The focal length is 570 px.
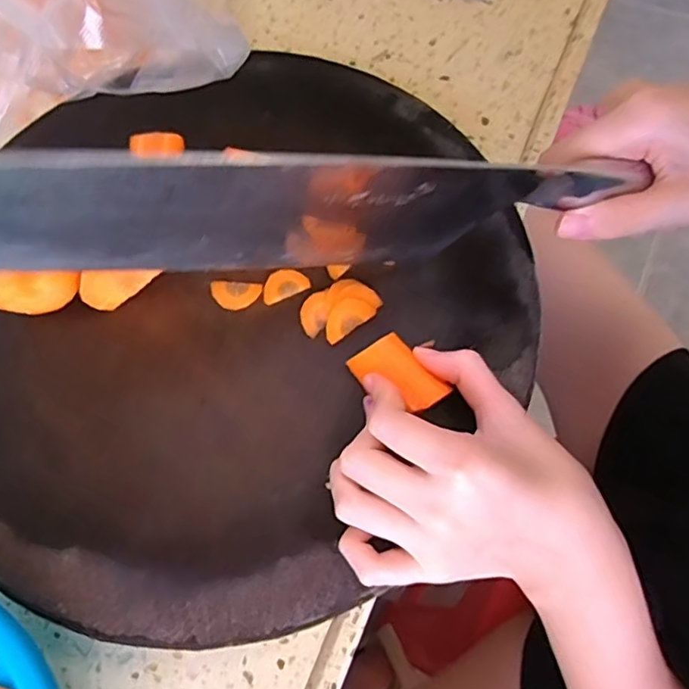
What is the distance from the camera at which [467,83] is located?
0.414 metres

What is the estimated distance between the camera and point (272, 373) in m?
0.286

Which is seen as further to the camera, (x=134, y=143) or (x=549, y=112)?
(x=549, y=112)

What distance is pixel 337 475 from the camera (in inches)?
9.65

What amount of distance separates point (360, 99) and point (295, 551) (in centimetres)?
26.3

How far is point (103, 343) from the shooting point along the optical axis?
0.955 ft

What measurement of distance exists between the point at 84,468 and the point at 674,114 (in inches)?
11.81

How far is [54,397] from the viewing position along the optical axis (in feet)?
0.916

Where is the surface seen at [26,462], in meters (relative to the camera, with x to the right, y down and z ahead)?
(-0.154, 0.057, 0.267)

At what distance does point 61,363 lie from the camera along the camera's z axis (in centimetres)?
28.5

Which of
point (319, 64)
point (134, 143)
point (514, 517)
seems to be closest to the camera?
point (514, 517)

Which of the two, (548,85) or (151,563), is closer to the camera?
(151,563)

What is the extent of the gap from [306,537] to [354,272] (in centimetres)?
13.4

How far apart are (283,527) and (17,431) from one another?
0.461ft

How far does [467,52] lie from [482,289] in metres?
0.225

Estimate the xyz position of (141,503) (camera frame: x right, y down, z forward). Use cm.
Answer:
(-9.5, 7.4, 26.1)

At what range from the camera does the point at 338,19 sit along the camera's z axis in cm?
43.3

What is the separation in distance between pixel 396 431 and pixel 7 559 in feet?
0.615

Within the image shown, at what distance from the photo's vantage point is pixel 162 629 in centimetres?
24.2

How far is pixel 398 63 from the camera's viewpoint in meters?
0.419

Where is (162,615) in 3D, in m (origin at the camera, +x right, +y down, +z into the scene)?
(-0.080, 0.119, 0.244)

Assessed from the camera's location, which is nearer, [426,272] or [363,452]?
[363,452]

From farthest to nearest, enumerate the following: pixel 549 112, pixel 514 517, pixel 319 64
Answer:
pixel 549 112, pixel 319 64, pixel 514 517
